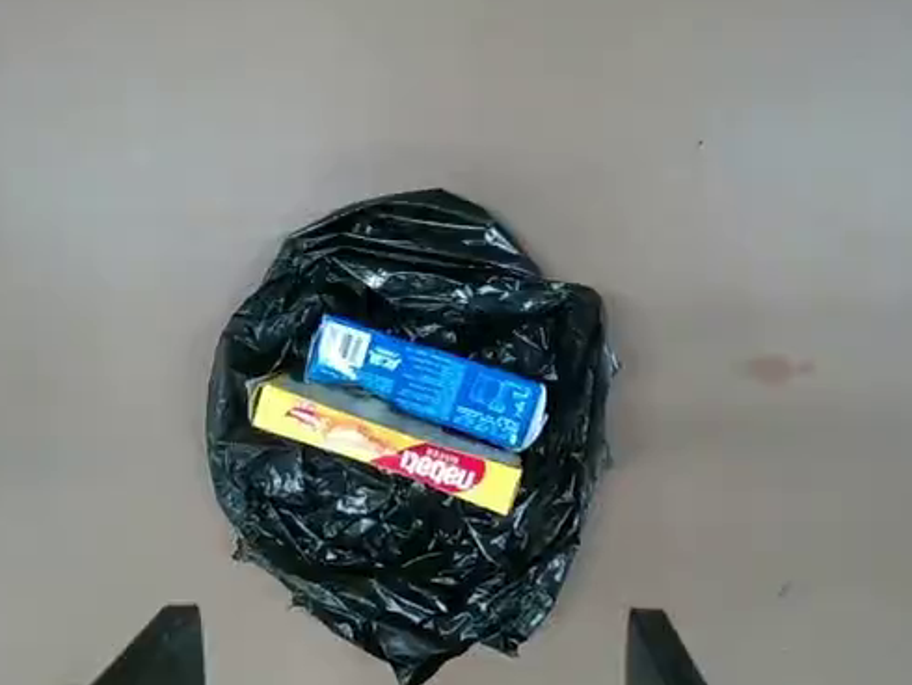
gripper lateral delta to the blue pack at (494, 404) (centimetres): right: 2.9
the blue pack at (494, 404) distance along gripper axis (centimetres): 39.9
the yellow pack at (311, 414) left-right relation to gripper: left
